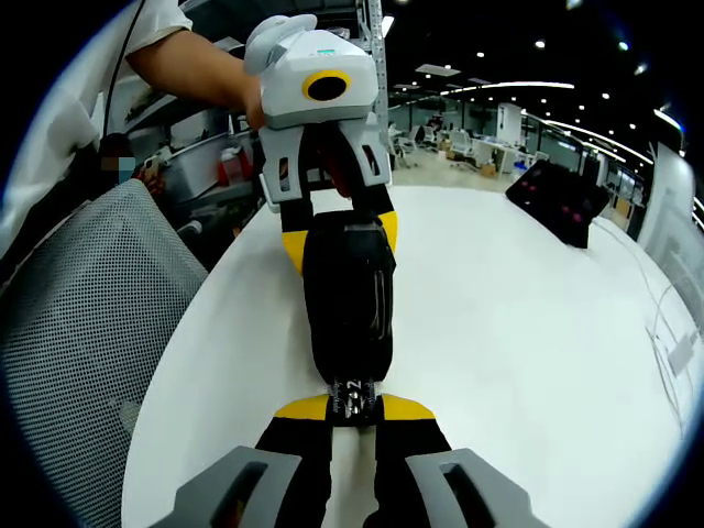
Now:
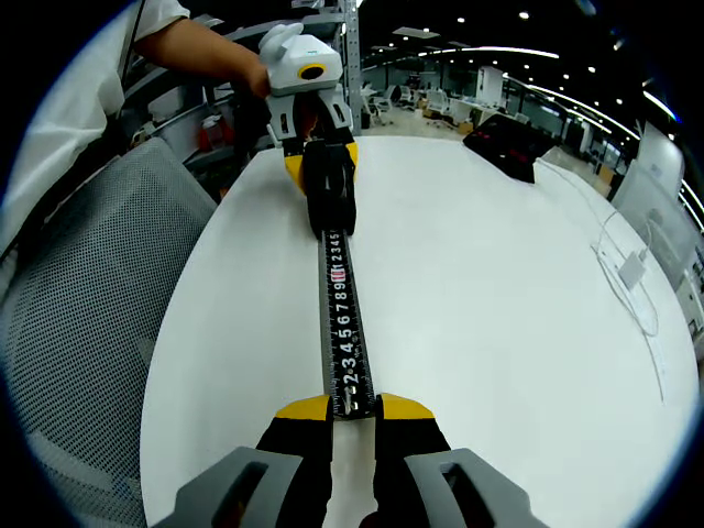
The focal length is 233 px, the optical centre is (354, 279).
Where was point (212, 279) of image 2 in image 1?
[185, 407]
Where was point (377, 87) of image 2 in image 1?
[401, 127]
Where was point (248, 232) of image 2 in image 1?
[234, 337]
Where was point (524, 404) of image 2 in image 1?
out of view
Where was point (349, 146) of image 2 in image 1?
[384, 220]
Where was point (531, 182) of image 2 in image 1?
[584, 247]
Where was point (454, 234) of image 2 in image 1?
[522, 357]
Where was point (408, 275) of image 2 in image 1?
hidden
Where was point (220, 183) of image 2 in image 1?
[237, 220]
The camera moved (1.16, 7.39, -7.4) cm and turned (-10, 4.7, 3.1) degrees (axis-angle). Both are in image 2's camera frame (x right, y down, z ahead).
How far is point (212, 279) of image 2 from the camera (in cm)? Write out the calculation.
Match in image 1: (185, 407)
Lens distortion: too large to triangulate
Depth ≈ 18.8 cm
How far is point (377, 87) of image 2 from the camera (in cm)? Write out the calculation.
Match in image 1: (401, 127)
Lens distortion: too large to triangulate
Depth ≈ 349.7 cm
